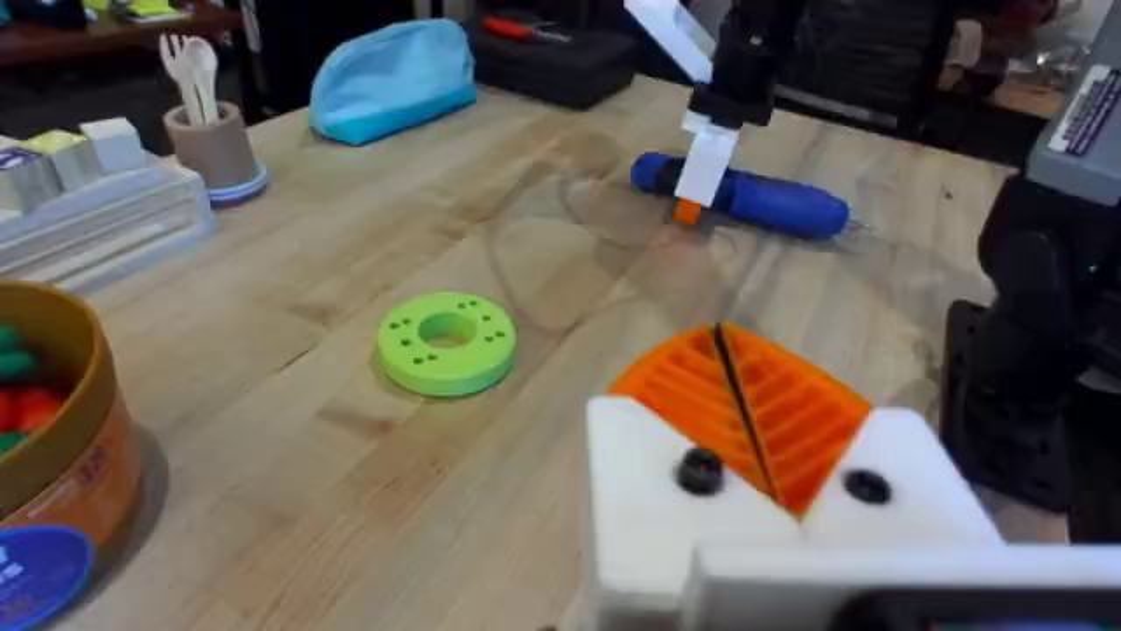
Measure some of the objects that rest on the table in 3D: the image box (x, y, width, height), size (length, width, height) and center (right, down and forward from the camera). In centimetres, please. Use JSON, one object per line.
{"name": "green plastic ring", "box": [375, 293, 142, 103], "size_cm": [8.6, 7.8, 2.0], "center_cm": [-7.3, 2.1, 41.4]}

